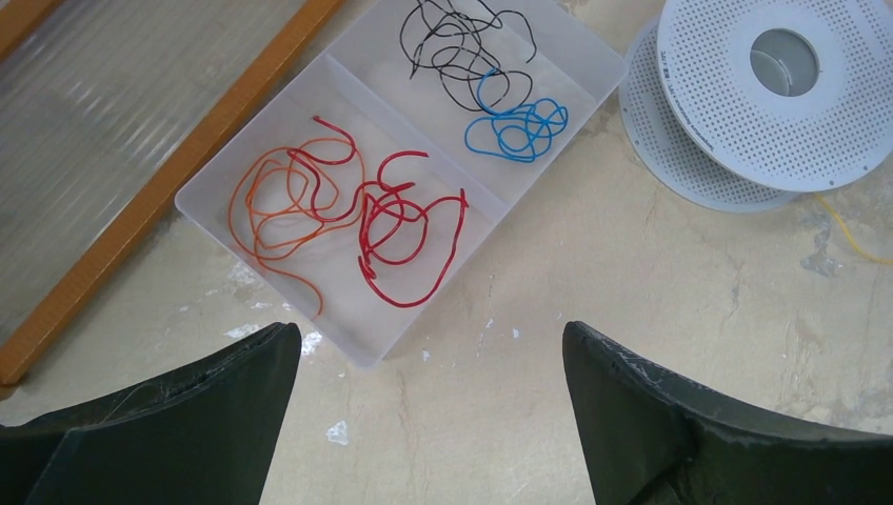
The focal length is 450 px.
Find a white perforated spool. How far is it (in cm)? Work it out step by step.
Position in the image: (680, 165)
Opposite edges: (628, 64), (747, 211)
Apparent size = sqrt((747 - 628)**2 + (211 - 64)**2) = 189 px
Actual size ~ 16.3 cm
Distance from the camera = focal length * actual size / apparent size = 450 * 16.3 / 189 = 38.8 cm
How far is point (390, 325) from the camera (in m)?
0.342
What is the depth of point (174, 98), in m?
0.355
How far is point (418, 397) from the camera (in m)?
0.339
